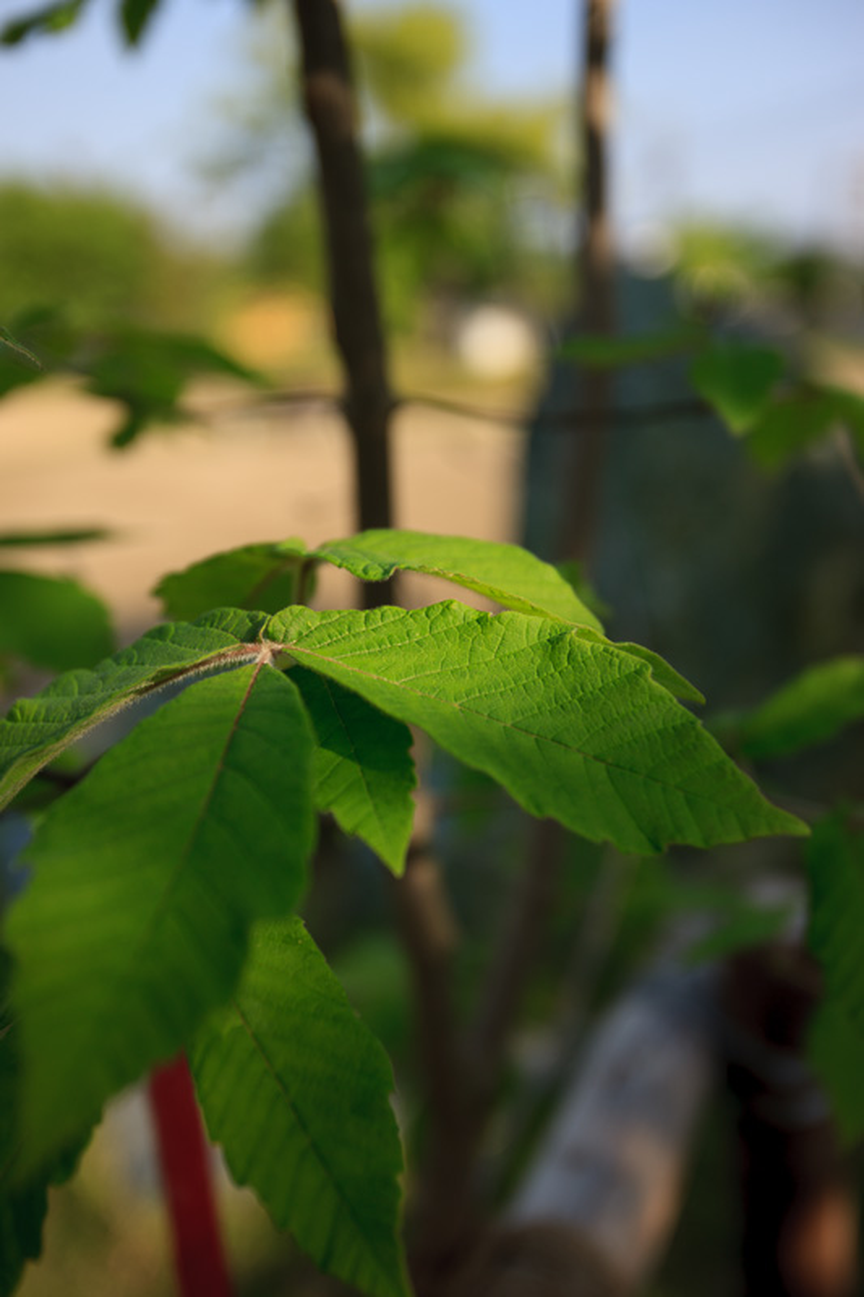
The green leaf seen at (543, 720) is at a depth of 25.1 cm.
Pixel (350, 1109) has a depth from the camera of 24.7 cm.
Taking depth into account, pixel (354, 1053) and the green leaf seen at (543, 720) are 7.2 cm apart.
The distance from the camera to pixel (354, 1053) is 24.8 cm.
The depth of pixel (269, 824) is 22.6 cm.
In camera coordinates, pixel (582, 740) has a depth of 25.0 cm.
